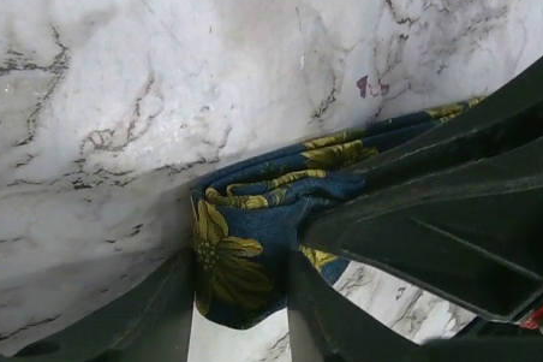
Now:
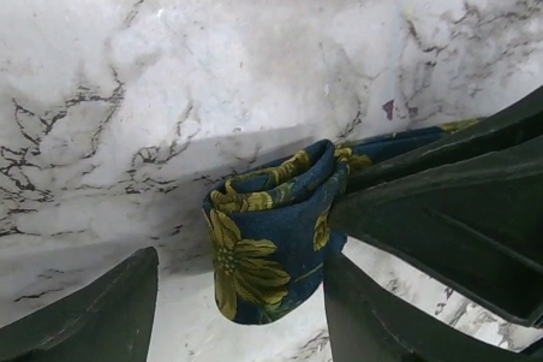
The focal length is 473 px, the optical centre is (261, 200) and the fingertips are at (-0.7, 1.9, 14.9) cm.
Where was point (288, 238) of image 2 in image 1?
[275, 240]
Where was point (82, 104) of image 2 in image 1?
[13, 73]
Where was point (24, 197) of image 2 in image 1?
out of view
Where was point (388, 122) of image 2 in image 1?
[362, 100]
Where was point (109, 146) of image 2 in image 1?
[51, 129]
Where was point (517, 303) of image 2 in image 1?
[497, 303]
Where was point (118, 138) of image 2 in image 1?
[62, 120]
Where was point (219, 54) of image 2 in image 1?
[185, 15]
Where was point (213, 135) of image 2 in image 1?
[178, 115]
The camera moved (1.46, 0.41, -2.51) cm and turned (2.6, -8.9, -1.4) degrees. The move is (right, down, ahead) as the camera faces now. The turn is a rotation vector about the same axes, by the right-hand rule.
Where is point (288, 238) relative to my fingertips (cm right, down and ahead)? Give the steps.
In image 1: (275, 240)
Lens distortion: small
Without the rotation = (275, 240) rotated by (-2.6, 8.9, 1.4) degrees = (348, 264)
Parallax in x = 348 - 288 = 60 px
Pixels from centre = 348 - 261 = 87 px
Depth = (focal length * move right - pixels from centre * move ahead) / parallax = (473 * 1.46 - 87 * (-2.51)) / 60 = (690.58 - (-218.37)) / 60 = 908.95 / 60 = 15.1 cm
Right of the camera = (x - centre x) * depth / focal length = (288 - 261) * 15.1 / 473 = 0.9 cm
Down from the camera = (y - centre y) * depth / focal length = (238 - 200) * 15.1 / 473 = 1.2 cm
From the fingertips = (right, down, depth) - fingertips = (0.9, 1.2, 15.1) - (-0.7, 1.9, 14.9) = (1.6, -0.7, 0.2) cm
Between the fingers? maybe
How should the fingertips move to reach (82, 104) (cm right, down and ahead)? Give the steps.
In image 1: (13, 73)
Lens distortion: small
Without the rotation = (13, 73) rotated by (-2.6, 8.9, 1.4) degrees = (105, 98)
Parallax in x = 105 - 82 = 23 px
Pixels from centre = 105 - 261 = -156 px
Depth = (focal length * move right - pixels from centre * move ahead) / parallax = (473 * 1.46 - (-156) * (-2.51)) / 23 = (690.58 - 391.56) / 23 = 299.02 / 23 = 13.0 cm
Right of the camera = (x - centre x) * depth / focal length = (82 - 261) * 13.0 / 473 = -4.9 cm
Down from the camera = (y - centre y) * depth / focal length = (104 - 200) * 13.0 / 473 = -2.6 cm
From the fingertips = (right, down, depth) - fingertips = (-4.9, -2.6, 13.0) - (-0.7, 1.9, 14.9) = (-4.2, -4.5, -1.9) cm
Between the fingers? no
